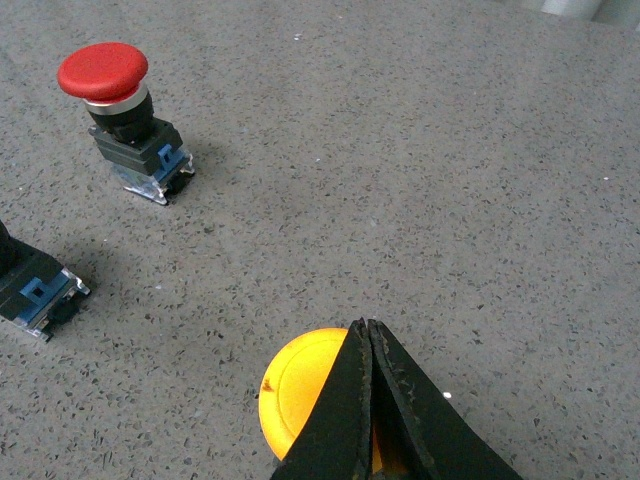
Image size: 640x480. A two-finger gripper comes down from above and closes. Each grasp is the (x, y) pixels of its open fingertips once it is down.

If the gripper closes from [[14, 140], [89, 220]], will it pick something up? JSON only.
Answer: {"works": false, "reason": "misses"}

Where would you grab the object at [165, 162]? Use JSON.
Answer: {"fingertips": [[64, 139], [185, 98]]}

